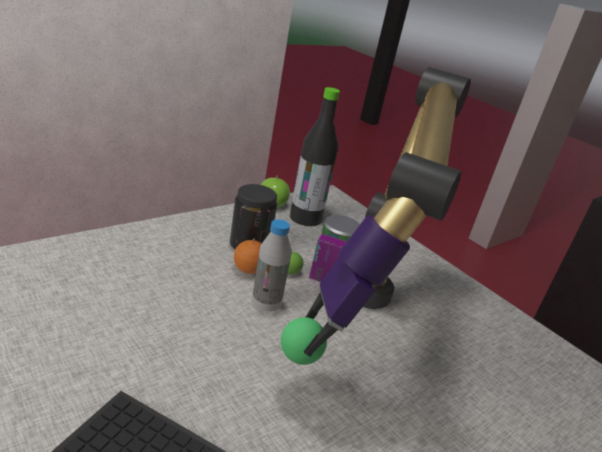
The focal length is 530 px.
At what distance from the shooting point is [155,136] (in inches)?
53.32

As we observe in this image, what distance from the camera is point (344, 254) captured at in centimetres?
67.5

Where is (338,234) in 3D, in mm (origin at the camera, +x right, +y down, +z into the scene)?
(79, 18, 1120)

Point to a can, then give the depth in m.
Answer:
(339, 227), 1.137 m

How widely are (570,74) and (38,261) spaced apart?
7.448ft

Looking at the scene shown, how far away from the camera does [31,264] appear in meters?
0.899

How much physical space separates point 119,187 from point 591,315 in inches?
61.95

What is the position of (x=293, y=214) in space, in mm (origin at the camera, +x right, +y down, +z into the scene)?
(-18, -26, 1192)

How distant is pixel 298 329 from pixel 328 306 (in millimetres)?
57

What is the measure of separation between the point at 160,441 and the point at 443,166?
47.5cm

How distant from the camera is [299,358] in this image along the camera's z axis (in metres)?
0.698

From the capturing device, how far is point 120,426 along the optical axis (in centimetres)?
64.1

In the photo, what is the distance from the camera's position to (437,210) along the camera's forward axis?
635mm

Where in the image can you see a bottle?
(316, 166)

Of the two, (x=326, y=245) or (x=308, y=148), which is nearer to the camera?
(x=326, y=245)

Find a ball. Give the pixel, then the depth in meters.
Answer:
[301,340], 0.692 meters

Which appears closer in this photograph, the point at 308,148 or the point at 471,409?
the point at 471,409

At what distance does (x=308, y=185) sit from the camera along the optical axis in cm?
114.0

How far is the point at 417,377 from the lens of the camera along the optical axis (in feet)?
2.717

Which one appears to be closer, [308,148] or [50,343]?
[50,343]
